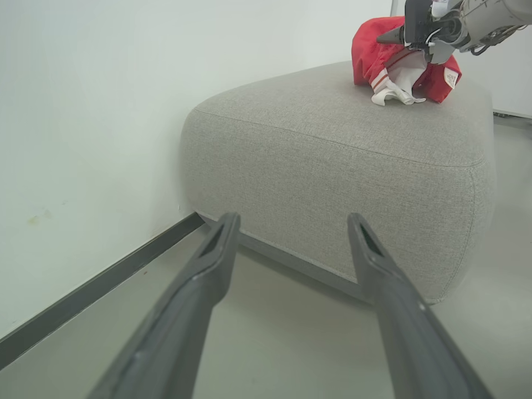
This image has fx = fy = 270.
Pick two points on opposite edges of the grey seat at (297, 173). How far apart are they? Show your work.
Physical span ≈ 52.8 cm
Edge pixels: (181, 160), (493, 196)
Apparent span = √((493 − 181)² + (196 − 160)²) = 314 px
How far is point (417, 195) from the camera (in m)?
0.341
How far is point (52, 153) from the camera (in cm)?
39.2
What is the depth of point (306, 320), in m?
0.506
